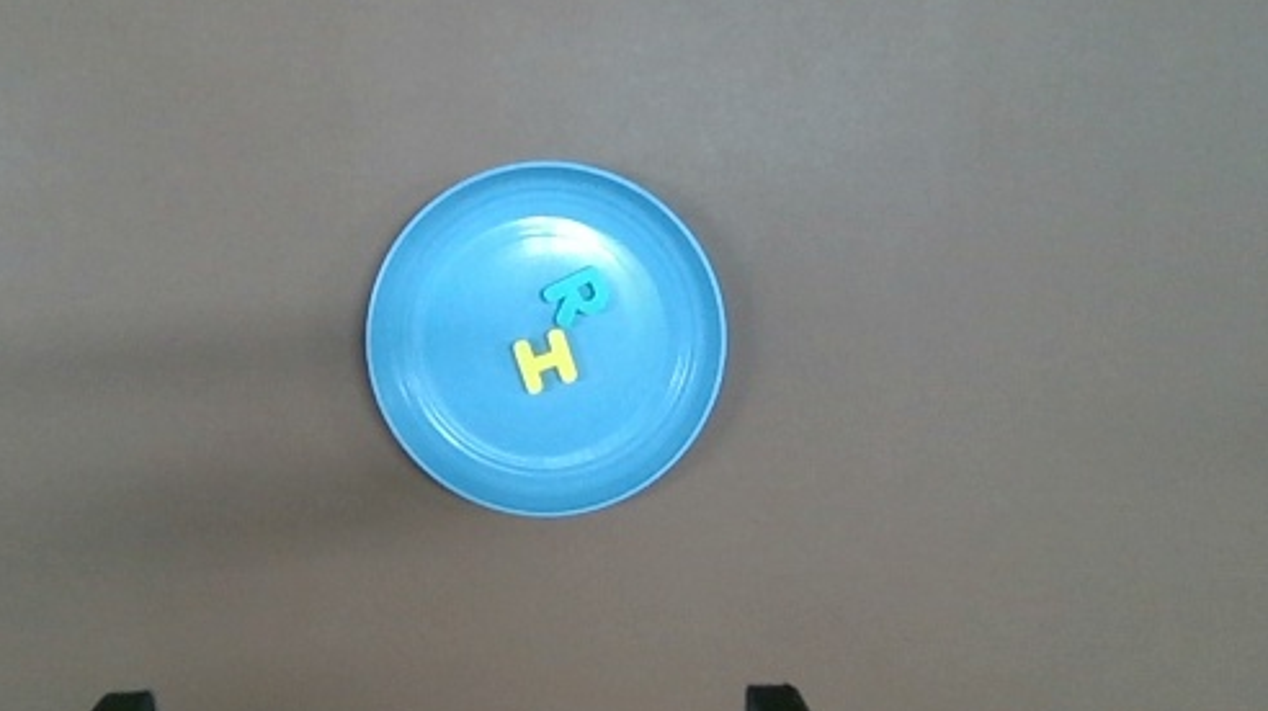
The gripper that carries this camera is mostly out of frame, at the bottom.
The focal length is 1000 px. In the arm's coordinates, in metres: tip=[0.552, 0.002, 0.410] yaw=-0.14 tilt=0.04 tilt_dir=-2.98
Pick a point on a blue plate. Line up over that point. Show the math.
Blue plate: pixel (547, 323)
Spot straight below the gripper: (523, 353)
Gap right in the picture ≈ 0.014 m
Gap up in the picture ≈ 0.017 m
Picture right, in the arm's axes = (cos(yaw), sin(yaw)) = (cos(-0.14), sin(-0.14)) = (0.990, -0.140)
Picture up, in the arm's axes = (-sin(yaw), cos(yaw)) = (0.140, 0.990)
Move = gap right * picture right + gap up * picture up = 0.014 * (0.990, -0.140) + 0.017 * (0.140, 0.990) = (0.016, 0.015) m
Target = tip + move = (0.552, 0.002) + (0.016, 0.015) = (0.568, 0.017) m
Distance to move = sqrt(0.016^2 + 0.015^2) = 0.022 m
Lined up to begin with (within 0.02 m)? 0.022 >= 0.02, so no
